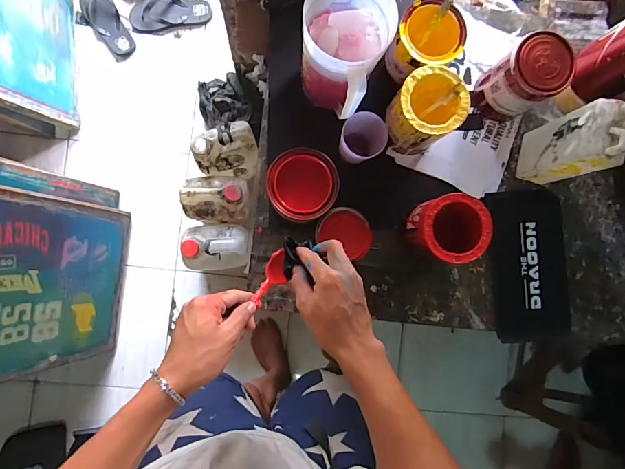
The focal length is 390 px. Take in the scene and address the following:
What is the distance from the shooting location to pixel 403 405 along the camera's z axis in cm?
38.7

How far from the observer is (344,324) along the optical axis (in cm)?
40.9

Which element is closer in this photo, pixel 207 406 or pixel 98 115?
pixel 207 406

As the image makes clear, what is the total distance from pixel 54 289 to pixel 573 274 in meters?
1.256

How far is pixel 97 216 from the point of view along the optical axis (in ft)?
3.868

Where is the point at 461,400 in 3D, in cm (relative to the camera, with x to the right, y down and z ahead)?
(53.3, 59.6, 140.3)

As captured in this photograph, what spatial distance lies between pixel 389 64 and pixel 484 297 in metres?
0.479

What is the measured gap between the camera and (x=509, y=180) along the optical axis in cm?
78.3

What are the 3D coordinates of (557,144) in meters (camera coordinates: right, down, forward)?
(0.424, -0.156, 0.675)

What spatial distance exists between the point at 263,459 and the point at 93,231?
3.133ft

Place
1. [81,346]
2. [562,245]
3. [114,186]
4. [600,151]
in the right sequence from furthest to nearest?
1. [114,186]
2. [81,346]
3. [562,245]
4. [600,151]

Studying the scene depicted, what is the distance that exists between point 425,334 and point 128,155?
4.069 feet

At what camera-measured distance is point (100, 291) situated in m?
1.236

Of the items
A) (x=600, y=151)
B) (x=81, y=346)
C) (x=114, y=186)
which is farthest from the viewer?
(x=114, y=186)

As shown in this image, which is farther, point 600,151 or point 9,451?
point 9,451

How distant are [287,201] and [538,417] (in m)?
1.272

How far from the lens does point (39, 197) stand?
997 millimetres

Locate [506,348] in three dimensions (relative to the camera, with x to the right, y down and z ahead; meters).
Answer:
(0.707, 0.417, 1.425)

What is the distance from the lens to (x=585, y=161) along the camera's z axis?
2.013 feet

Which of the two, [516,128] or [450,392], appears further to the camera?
[450,392]

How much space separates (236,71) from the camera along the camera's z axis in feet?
4.459

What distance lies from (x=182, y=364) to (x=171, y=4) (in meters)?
1.416

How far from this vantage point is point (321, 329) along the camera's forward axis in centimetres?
41.6
